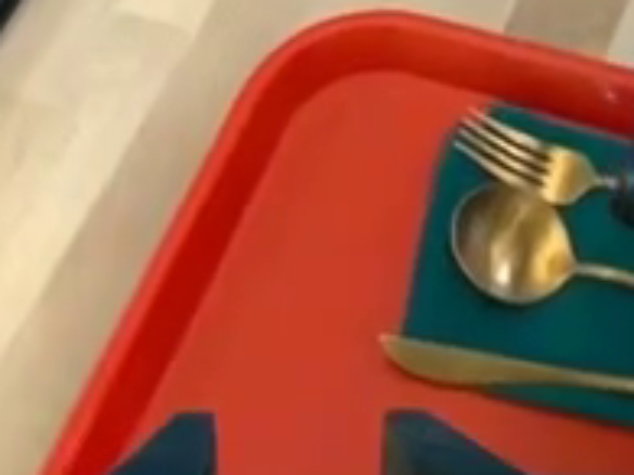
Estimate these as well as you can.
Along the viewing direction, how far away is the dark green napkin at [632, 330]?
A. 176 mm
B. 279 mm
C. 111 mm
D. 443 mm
D

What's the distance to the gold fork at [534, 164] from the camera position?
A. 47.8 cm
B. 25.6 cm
A

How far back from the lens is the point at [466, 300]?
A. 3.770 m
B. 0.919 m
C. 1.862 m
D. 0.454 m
D

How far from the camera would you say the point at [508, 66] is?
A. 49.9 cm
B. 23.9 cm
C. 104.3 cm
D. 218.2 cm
A

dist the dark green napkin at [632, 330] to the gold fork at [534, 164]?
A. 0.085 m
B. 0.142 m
A

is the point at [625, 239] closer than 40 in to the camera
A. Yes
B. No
A

